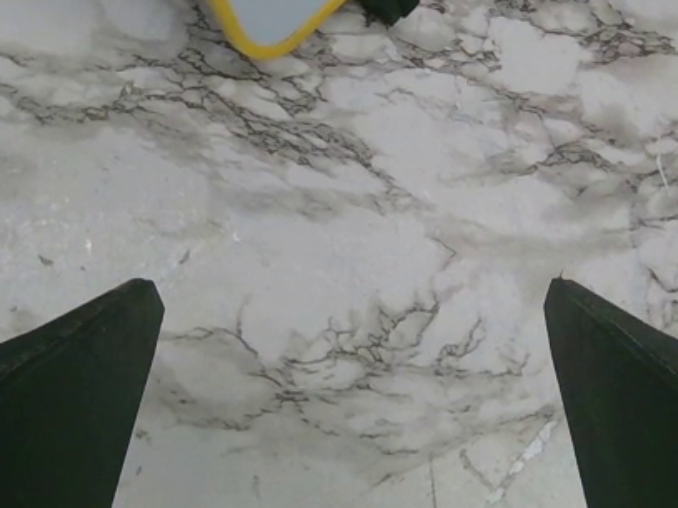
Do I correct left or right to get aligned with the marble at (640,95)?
right
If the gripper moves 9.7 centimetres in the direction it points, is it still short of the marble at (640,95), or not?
yep
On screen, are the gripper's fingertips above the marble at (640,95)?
nope
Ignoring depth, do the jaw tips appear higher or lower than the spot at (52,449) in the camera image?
higher
